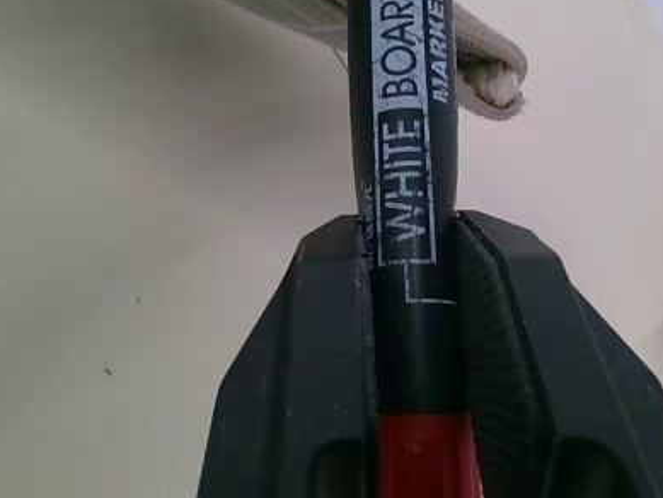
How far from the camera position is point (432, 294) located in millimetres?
89

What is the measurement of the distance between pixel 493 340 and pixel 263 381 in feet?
0.08

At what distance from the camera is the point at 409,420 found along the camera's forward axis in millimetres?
86

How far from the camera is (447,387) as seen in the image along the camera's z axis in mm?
87

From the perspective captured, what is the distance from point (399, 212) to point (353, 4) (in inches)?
1.42

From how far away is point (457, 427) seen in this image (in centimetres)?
8.7

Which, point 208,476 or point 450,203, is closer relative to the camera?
point 208,476

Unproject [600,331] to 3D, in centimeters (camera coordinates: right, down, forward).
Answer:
(2.8, 0.9, 7.0)

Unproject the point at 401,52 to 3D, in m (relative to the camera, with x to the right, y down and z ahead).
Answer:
(0.010, -0.029, 0.099)

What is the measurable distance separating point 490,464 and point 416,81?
5.3 centimetres

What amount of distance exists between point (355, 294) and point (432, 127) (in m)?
0.04

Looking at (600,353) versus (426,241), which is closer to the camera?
(600,353)

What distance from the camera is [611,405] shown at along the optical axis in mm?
61

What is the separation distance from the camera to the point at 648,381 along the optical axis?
0.214 feet

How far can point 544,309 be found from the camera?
7.0 centimetres

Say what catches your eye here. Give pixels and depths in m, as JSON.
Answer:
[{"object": "red marker", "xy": [394, 115], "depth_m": 0.097}]

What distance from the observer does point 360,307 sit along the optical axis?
0.07 m
